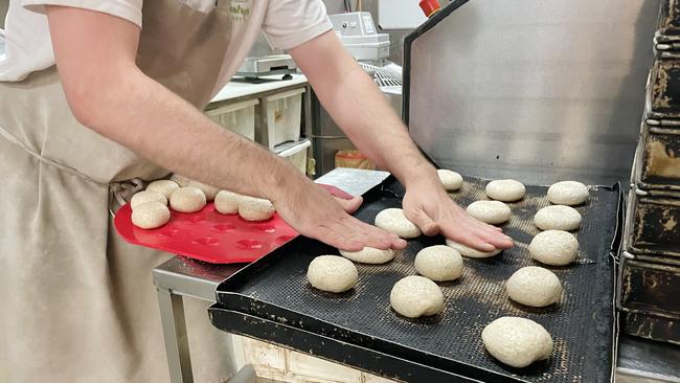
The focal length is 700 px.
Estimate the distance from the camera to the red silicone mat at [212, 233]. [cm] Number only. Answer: 111.5
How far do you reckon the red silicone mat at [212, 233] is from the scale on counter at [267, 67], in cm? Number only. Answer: 137.3
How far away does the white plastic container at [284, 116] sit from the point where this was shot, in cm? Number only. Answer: 263.6
